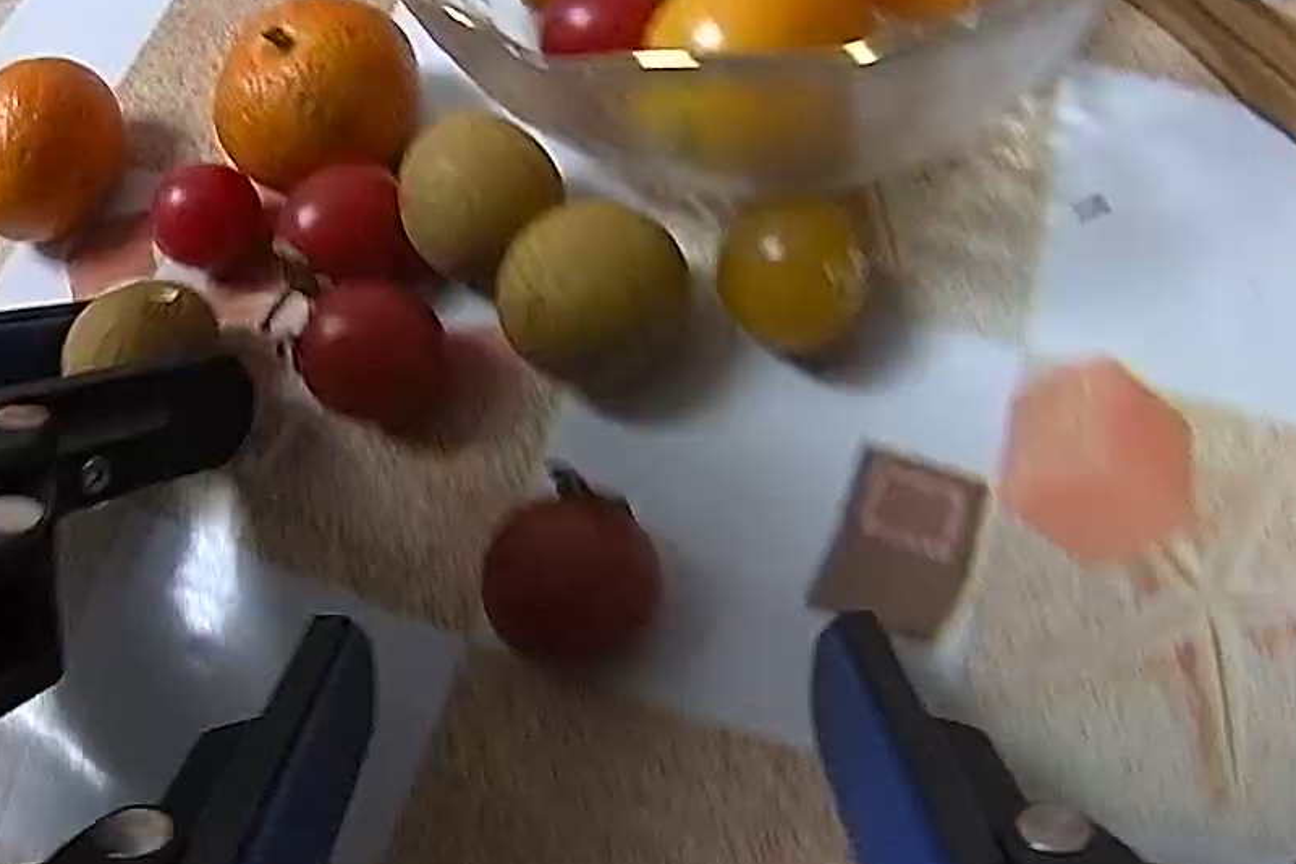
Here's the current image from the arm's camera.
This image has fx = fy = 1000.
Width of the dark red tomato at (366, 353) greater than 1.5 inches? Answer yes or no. No
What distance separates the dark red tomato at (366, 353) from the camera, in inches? Approximately 6 inches.
